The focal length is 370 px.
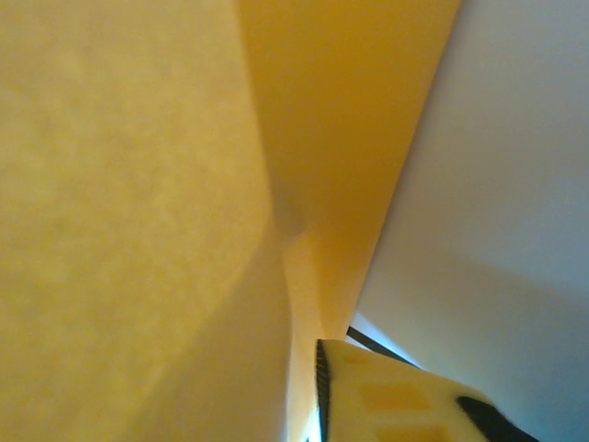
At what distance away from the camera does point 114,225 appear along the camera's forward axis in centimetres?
5.1

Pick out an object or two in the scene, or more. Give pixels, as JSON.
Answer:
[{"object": "paper", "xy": [113, 182]}]

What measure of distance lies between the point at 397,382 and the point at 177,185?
0.053m

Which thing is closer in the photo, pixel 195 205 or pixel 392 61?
pixel 195 205

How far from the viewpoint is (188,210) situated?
59 millimetres

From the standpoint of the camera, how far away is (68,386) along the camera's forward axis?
0.152 ft

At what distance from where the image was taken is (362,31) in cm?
8.0

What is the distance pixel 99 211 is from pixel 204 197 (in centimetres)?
1.7

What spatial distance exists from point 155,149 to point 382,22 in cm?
5.9

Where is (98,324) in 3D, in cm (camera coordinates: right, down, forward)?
(-2.7, 1.4, 5.0)

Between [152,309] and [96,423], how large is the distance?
0.016 m

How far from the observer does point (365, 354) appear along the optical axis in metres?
0.080

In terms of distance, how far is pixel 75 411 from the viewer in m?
0.047

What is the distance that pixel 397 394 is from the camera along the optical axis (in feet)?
0.226

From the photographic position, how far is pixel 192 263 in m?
0.061

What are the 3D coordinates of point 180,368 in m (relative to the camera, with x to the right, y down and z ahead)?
(-0.019, 0.024, 0.060)

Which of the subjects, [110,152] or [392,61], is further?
[392,61]
